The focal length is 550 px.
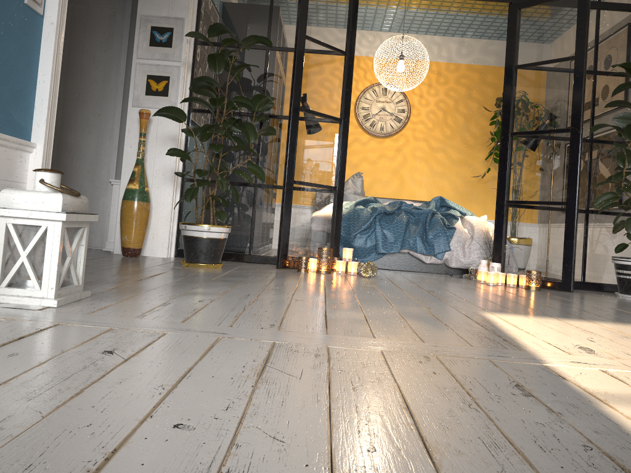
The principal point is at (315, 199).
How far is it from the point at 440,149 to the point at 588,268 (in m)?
3.03

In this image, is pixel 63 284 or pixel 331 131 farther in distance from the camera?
pixel 331 131

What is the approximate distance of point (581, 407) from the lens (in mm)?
1194

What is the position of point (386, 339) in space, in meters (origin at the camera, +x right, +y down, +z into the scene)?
(0.23, 0.46, 1.78)

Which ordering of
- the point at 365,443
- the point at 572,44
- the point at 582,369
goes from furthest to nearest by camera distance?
the point at 572,44, the point at 582,369, the point at 365,443

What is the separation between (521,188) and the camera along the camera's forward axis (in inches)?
171

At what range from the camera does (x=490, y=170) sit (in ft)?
23.4

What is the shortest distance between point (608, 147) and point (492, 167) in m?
2.66

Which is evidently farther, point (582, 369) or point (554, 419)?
point (582, 369)

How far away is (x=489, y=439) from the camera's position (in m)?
0.96

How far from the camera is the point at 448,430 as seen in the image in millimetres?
988

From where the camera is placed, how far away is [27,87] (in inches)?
86.8

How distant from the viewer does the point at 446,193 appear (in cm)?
711

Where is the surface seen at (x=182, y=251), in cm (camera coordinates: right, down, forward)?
(-109, 43, 445)

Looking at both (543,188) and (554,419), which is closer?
(554,419)

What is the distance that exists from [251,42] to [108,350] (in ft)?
9.99

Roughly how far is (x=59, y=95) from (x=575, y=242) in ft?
14.4

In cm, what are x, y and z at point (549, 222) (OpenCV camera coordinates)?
(178, 18, 414)

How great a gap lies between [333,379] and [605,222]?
3937 mm

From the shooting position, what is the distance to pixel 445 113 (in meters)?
7.16

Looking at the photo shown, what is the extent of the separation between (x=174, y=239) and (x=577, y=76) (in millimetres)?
3361

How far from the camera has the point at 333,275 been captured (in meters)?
3.92

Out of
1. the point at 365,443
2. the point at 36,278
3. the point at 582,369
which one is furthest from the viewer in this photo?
the point at 36,278
